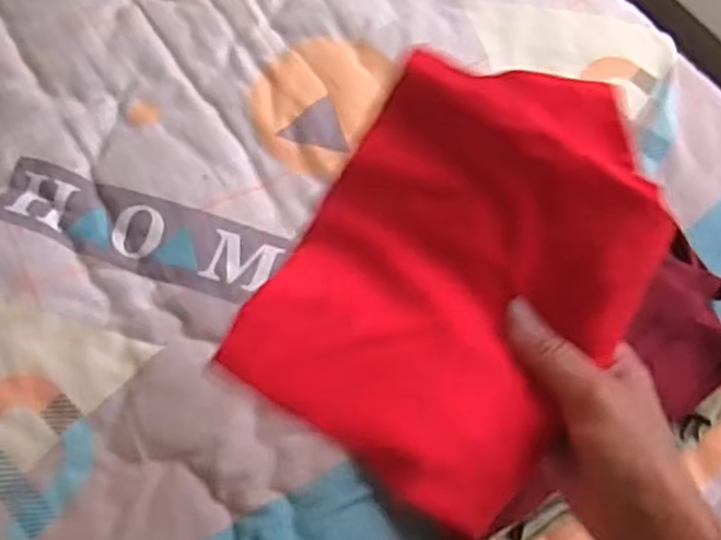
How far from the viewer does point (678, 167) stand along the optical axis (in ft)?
2.227

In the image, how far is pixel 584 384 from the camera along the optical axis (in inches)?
13.92

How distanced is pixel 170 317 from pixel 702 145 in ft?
1.594

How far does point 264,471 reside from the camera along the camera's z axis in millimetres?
568

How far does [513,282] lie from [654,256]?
0.066 m

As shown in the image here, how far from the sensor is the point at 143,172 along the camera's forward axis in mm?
690

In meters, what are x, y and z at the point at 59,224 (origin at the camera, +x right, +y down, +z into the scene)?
(-0.260, -0.039, 0.671)

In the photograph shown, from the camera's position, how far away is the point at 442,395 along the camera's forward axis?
35.7cm

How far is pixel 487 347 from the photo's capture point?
14.42 inches

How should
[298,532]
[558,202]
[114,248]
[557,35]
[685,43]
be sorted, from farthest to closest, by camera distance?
[685,43] > [557,35] > [114,248] > [298,532] > [558,202]

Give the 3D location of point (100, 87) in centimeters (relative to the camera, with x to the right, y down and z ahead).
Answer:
(-24.6, -17.2, 73.5)

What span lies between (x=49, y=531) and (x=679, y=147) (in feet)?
1.957

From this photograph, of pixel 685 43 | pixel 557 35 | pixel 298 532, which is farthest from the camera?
pixel 685 43

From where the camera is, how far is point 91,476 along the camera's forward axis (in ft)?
1.855

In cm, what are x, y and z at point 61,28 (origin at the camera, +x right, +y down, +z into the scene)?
(-29.7, -24.0, 77.3)

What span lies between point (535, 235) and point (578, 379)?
69 mm

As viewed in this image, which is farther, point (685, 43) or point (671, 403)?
point (685, 43)

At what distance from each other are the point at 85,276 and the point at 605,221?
44.8 centimetres

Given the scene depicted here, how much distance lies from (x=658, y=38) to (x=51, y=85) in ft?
1.912

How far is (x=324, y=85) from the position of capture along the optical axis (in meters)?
0.731

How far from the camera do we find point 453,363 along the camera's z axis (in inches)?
14.19

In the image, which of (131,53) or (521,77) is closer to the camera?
(521,77)

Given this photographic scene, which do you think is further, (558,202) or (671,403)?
(671,403)
